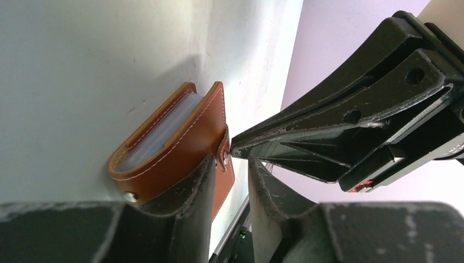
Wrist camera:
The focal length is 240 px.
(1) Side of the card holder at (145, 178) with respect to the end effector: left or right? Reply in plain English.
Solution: I'd say left.
